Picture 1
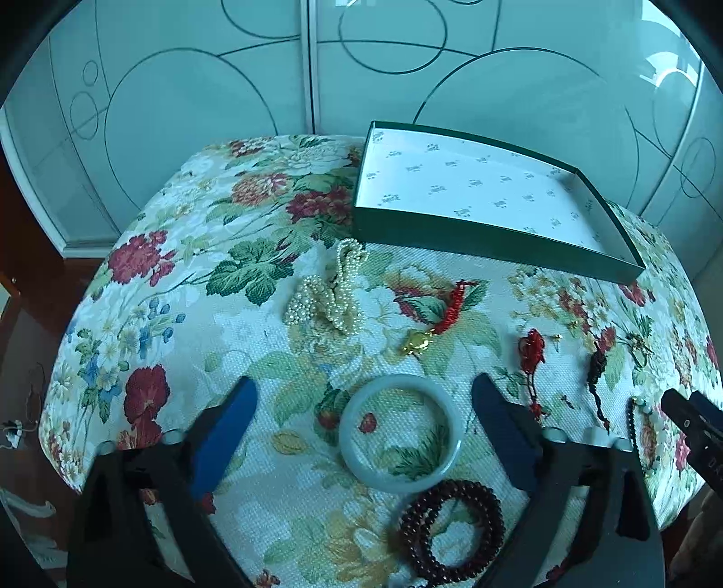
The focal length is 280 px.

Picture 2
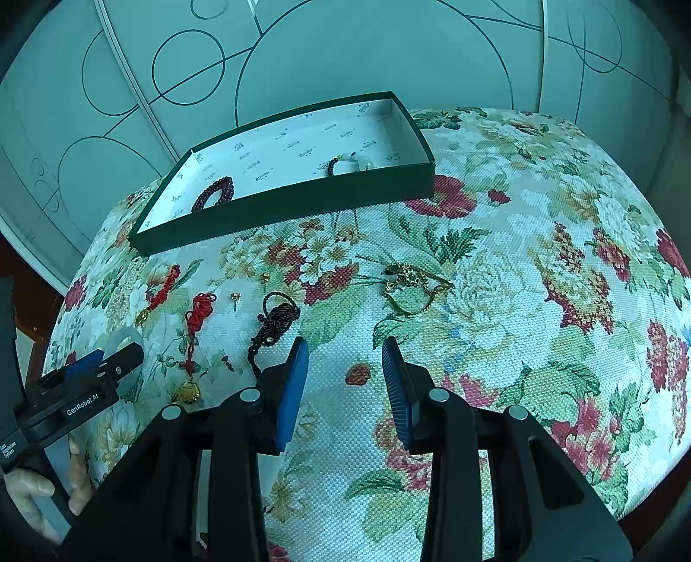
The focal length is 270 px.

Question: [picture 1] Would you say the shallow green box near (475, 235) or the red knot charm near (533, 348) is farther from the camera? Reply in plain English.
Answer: The shallow green box, by depth.

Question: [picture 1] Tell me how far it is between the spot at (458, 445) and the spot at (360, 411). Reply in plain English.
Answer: About 59mm, straight-line.

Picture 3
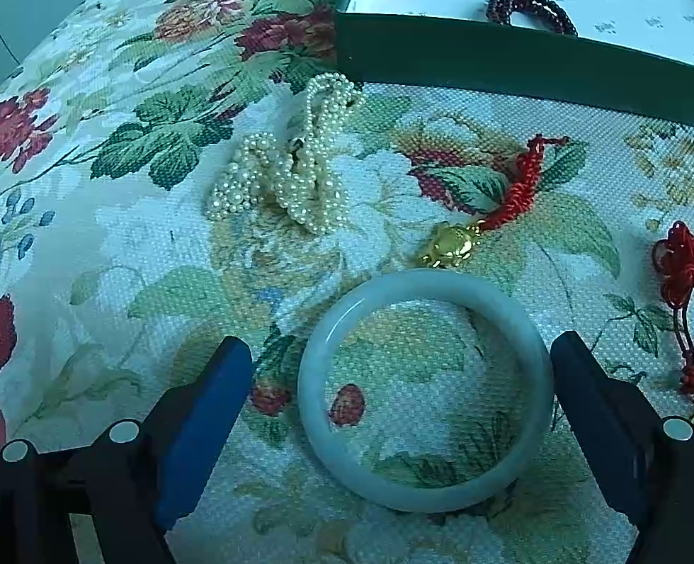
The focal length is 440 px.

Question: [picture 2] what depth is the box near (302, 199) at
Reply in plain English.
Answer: That's 208mm.

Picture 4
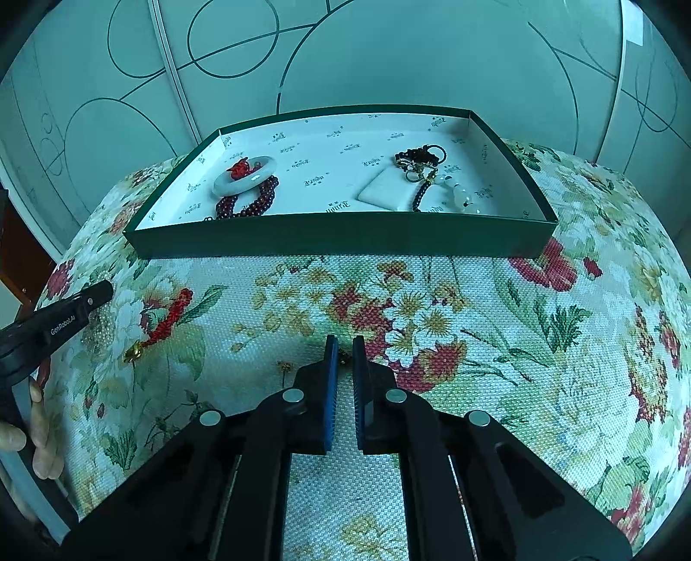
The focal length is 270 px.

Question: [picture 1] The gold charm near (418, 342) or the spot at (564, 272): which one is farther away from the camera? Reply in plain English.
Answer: My answer is the spot at (564, 272).

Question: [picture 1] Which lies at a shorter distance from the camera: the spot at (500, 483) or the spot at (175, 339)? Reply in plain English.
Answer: The spot at (500, 483) is closer to the camera.

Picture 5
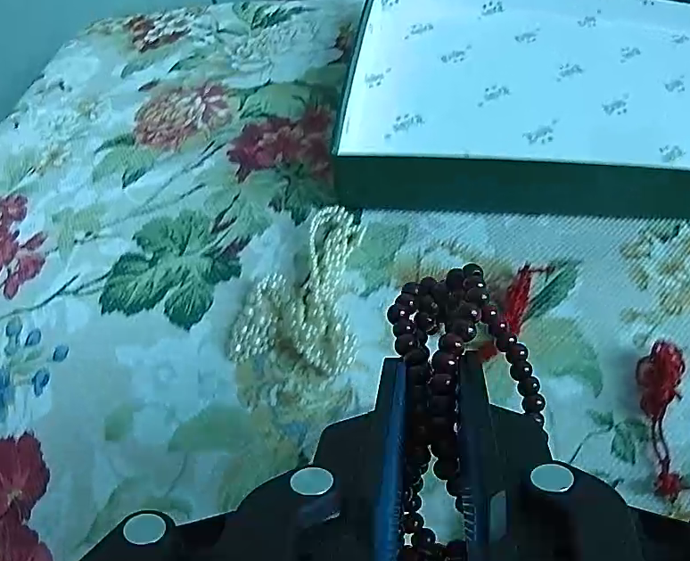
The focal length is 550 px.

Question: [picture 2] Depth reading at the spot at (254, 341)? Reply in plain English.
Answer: 156mm, roughly.

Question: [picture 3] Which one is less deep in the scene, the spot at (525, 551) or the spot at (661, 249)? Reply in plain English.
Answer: It's the spot at (525, 551).

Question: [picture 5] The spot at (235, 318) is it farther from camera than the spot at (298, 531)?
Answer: Yes.

